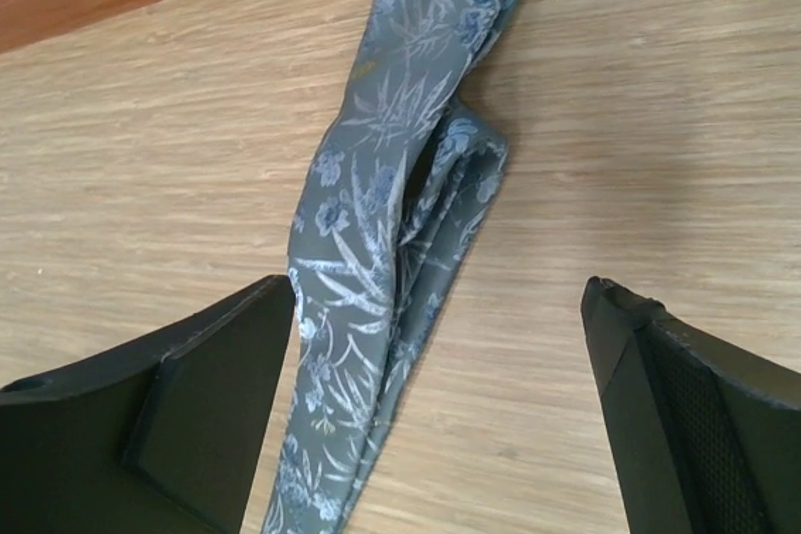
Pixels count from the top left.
* **the fabric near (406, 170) approach depth from fingertips:** 6.5 cm
* **lateral gap from the fingertips to the fabric:** left 1.2 cm
